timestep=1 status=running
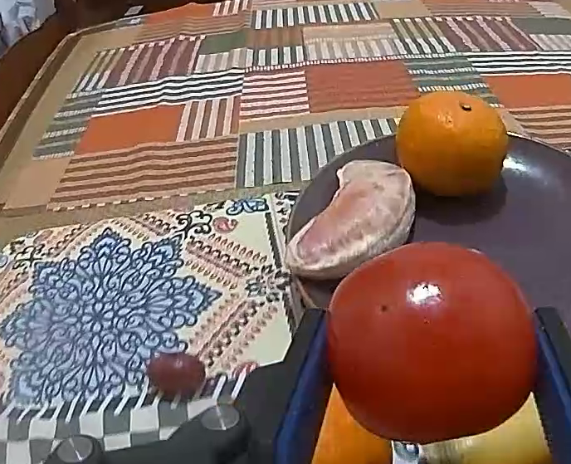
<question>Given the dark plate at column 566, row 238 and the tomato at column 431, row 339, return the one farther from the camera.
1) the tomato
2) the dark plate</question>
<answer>2</answer>
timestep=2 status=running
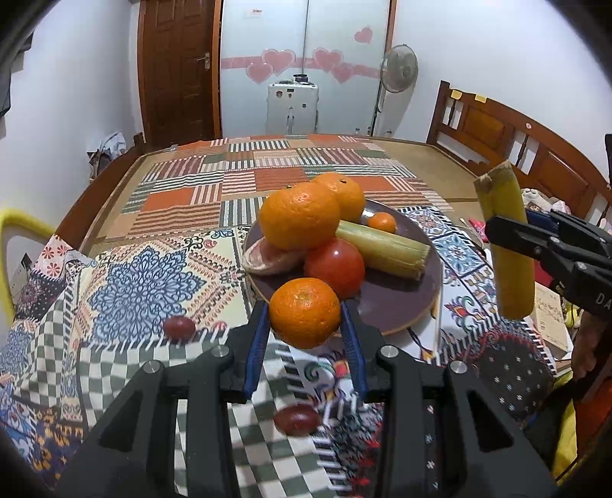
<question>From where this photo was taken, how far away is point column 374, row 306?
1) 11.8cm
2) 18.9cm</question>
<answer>2</answer>
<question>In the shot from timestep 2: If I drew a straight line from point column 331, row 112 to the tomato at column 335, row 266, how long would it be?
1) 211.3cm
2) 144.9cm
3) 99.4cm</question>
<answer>1</answer>
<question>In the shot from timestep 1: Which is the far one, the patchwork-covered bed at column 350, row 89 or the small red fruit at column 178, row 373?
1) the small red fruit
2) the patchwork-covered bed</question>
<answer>2</answer>
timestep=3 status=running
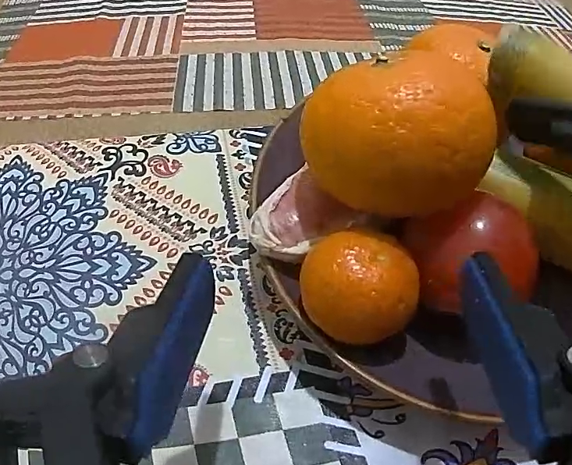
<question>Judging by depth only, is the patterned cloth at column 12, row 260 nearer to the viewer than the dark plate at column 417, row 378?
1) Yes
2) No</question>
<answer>2</answer>
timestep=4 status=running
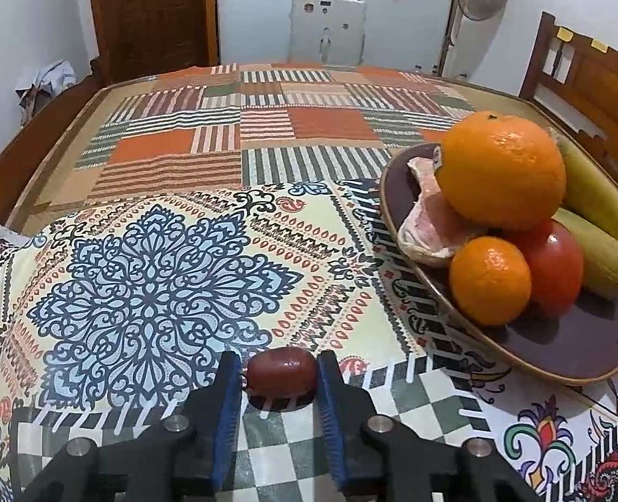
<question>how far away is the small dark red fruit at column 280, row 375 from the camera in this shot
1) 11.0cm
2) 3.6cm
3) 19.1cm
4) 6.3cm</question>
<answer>1</answer>
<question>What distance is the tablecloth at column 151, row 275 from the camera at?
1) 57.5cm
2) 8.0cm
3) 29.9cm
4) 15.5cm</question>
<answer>4</answer>
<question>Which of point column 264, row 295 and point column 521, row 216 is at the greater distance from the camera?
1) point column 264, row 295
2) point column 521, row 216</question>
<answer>1</answer>
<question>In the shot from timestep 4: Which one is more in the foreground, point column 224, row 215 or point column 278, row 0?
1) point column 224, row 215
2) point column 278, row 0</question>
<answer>1</answer>
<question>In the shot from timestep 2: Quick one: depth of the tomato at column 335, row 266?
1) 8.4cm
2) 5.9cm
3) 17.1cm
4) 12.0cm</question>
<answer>3</answer>
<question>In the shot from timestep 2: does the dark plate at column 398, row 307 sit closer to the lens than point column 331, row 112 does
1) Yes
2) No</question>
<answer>1</answer>
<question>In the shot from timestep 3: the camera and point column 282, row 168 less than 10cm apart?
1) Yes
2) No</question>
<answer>2</answer>
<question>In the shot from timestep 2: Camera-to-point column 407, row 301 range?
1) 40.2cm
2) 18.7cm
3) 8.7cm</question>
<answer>2</answer>
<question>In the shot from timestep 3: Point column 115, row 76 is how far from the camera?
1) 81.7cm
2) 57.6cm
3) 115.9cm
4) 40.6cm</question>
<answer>2</answer>
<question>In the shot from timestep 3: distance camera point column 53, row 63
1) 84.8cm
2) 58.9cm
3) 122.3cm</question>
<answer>2</answer>
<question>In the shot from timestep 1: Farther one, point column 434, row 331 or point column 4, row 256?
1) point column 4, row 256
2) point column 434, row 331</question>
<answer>1</answer>
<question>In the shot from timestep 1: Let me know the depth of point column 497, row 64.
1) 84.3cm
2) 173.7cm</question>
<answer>1</answer>
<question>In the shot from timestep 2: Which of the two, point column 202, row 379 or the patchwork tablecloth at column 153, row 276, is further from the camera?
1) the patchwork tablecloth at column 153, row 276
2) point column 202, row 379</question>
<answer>1</answer>
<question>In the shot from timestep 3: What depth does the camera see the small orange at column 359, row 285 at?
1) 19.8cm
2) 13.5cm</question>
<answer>2</answer>
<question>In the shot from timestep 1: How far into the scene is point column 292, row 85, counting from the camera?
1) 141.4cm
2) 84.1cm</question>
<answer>2</answer>
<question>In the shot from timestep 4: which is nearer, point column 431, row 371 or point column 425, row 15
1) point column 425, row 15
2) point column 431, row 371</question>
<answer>2</answer>
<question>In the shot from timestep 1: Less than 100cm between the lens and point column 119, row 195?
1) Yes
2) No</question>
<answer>1</answer>
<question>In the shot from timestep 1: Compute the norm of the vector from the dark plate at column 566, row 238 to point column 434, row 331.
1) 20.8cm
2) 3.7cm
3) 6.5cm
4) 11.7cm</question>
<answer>1</answer>
